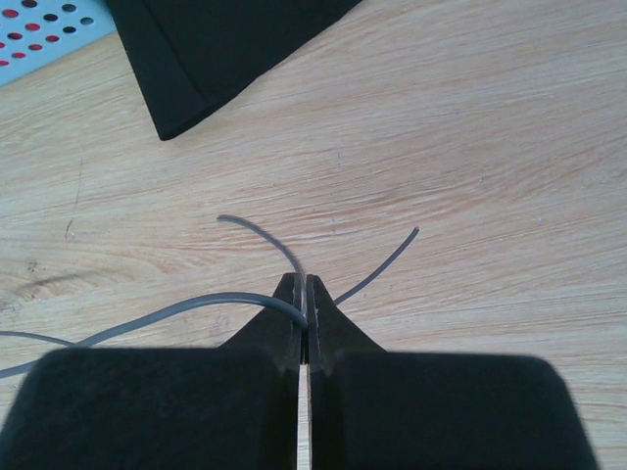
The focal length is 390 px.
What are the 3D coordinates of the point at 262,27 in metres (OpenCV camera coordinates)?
(-0.035, -0.138, 0.252)

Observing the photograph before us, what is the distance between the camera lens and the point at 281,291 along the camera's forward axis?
0.121m

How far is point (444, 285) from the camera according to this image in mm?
234

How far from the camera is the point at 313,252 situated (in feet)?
0.822

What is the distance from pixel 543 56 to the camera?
22.9 cm

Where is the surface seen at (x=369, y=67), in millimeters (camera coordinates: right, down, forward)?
(35, -111, 249)

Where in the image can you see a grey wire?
[175, 308]

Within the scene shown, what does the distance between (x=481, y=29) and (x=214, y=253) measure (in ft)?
0.734

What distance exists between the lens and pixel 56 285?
0.286m

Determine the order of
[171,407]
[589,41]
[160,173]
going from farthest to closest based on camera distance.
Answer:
[160,173]
[589,41]
[171,407]

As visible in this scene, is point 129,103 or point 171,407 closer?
point 171,407

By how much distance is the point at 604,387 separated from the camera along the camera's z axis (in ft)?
0.703

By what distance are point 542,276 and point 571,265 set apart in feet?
0.056

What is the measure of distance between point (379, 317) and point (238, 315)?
93mm

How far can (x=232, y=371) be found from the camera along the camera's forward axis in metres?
0.040

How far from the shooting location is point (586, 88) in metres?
0.223

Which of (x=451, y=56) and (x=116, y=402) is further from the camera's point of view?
(x=451, y=56)

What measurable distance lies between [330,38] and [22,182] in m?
0.259
